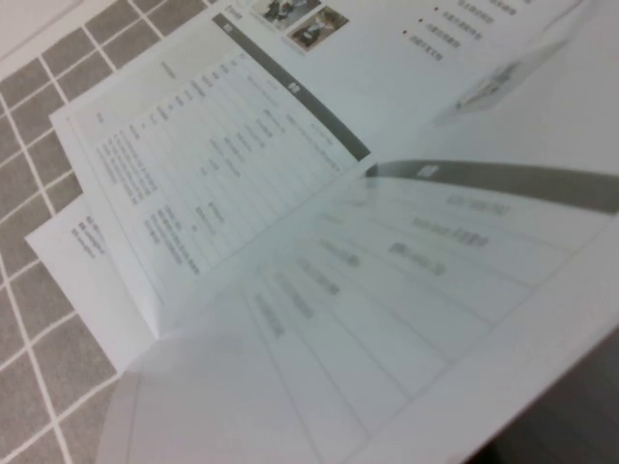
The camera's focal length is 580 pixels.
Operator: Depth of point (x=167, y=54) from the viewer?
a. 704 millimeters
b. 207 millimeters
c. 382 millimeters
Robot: c. 382 millimeters
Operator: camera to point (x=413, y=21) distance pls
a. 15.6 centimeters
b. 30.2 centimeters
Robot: b. 30.2 centimeters
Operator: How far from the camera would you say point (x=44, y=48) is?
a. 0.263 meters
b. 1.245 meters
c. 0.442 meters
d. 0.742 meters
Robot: c. 0.442 meters
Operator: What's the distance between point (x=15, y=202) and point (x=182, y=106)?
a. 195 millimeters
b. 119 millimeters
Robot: b. 119 millimeters
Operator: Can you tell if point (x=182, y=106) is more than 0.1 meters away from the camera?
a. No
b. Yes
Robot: b. Yes
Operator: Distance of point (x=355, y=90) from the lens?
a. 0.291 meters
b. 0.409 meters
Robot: a. 0.291 meters
